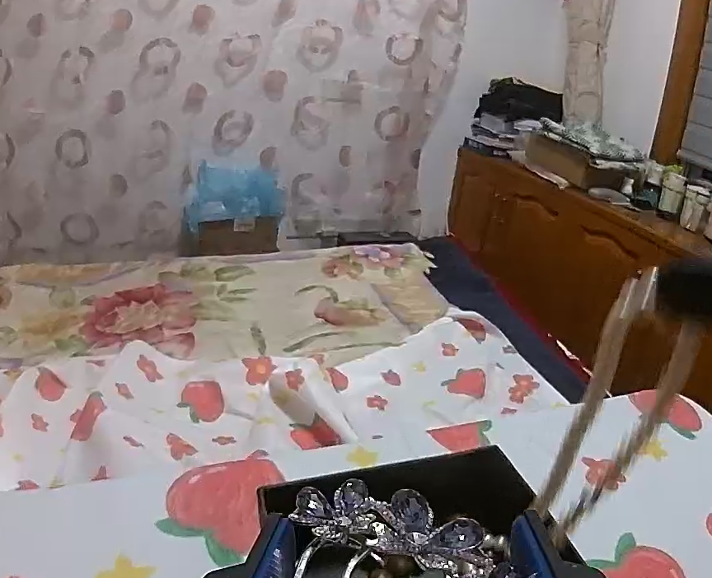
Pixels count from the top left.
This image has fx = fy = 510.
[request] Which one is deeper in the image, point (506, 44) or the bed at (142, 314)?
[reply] point (506, 44)
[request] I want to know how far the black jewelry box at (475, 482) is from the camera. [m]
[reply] 0.250
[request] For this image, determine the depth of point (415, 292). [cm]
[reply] 126.1
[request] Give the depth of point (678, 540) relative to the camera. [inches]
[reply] 10.0
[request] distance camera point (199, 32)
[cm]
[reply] 169.3
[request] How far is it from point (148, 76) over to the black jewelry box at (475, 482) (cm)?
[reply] 191.4
